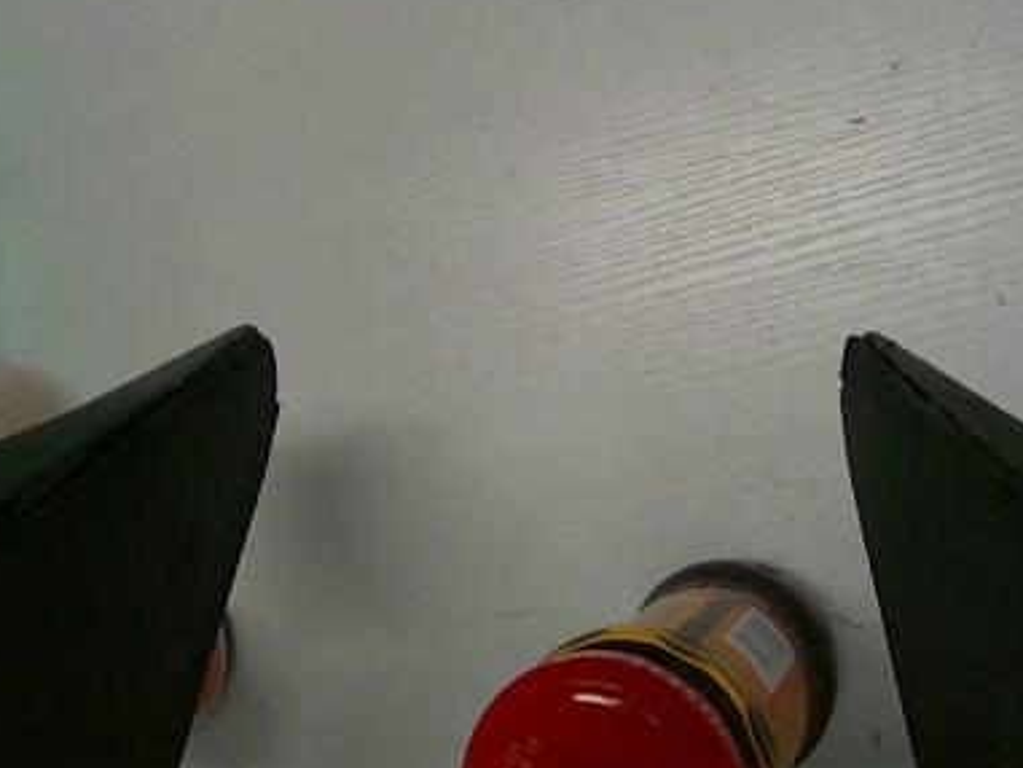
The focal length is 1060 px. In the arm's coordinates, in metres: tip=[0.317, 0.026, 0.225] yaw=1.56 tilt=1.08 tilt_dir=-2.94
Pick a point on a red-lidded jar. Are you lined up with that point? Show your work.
Red-lidded jar: at (645, 745)
Where the gripper would land if lowered straight down: (816, 383)
Gap right in the image ≈ -0.014 m
Gap up in the image ≈ -0.077 m
Image right, in the arm's axes = (cos(yaw), sin(yaw)) = (cos(1.56), sin(1.56)) = (0.011, 1.000)
Image up, in the arm's axes = (-sin(yaw), cos(yaw)) = (-1.000, 0.011)
Move = gap right × image right + gap up × image up = -0.014 × (0.011, 1.000) + (-0.077) × (-1.000, 0.011) = (0.077, -0.015) m
Target = tip + move = (0.317, 0.026) + (0.077, -0.015) = (0.394, 0.011) m
Length of the move = √(0.077² + (-0.015)²) = 0.078 m
Lined up (within 0.02 m)? 0.078 ≥ 0.02, so no
